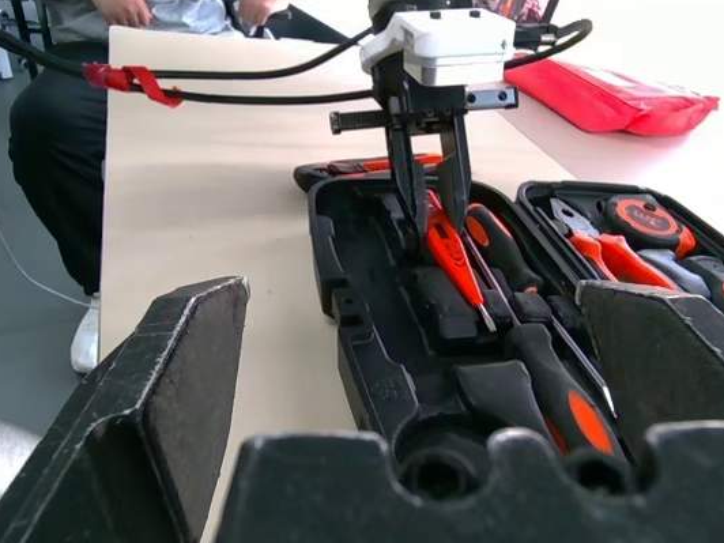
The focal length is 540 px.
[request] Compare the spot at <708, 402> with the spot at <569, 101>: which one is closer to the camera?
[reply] The spot at <708, 402> is nearer.
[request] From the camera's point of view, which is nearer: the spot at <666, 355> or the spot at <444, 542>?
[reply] The spot at <444, 542>, it seems.
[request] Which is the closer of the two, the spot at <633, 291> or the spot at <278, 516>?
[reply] The closer one is the spot at <278, 516>.
